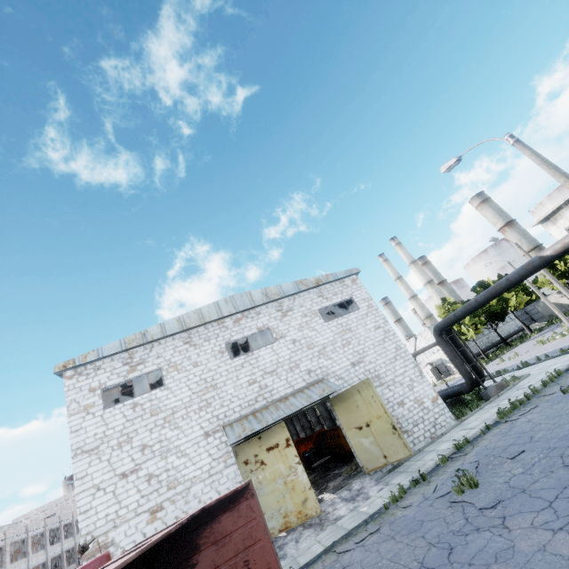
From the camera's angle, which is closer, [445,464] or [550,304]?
[445,464]

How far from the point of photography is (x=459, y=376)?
38000 millimetres

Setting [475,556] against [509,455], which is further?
[509,455]

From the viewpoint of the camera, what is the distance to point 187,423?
1409 centimetres

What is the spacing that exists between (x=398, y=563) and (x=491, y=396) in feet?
46.6

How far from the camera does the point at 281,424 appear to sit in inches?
535

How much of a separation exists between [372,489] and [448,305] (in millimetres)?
37413

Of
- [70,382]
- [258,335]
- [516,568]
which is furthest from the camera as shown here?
[258,335]

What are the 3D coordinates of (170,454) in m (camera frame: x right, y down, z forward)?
(-5.34, 7.95, 13.29)

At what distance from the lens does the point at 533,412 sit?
11859 mm

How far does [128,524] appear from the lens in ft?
38.6

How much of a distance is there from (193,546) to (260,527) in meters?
1.61

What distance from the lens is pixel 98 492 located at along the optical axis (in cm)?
1213

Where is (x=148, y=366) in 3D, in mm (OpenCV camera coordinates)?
(-7242, 4392, 15195)

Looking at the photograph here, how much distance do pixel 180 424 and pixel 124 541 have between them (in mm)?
4525

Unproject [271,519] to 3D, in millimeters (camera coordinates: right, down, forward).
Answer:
(-564, 10280, 12438)

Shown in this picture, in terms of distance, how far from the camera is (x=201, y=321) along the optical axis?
16750mm

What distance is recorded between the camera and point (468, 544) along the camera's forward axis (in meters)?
6.31

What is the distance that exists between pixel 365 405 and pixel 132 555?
12.0 m

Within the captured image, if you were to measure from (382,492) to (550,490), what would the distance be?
6.97 metres

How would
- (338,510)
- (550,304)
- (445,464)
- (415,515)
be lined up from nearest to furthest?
(415,515), (445,464), (338,510), (550,304)

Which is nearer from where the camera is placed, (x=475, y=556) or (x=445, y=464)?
(x=475, y=556)

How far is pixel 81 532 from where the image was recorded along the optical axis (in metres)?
11.4
